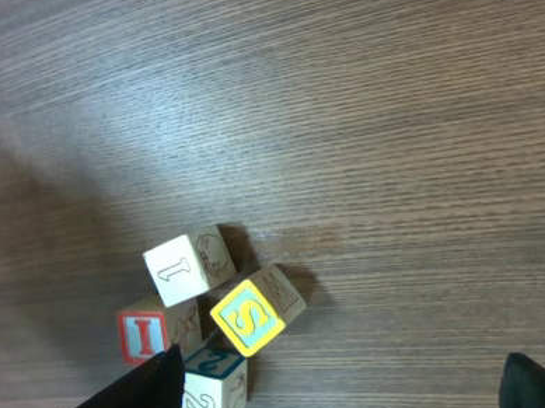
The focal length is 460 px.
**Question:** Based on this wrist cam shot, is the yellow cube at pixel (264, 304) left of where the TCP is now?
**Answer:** yes

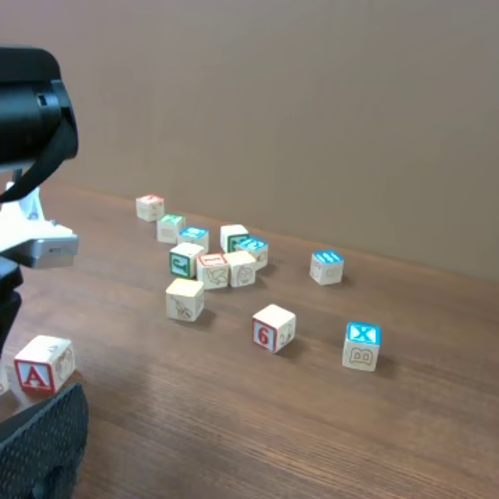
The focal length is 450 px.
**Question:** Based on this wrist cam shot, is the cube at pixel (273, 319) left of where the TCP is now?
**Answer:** yes

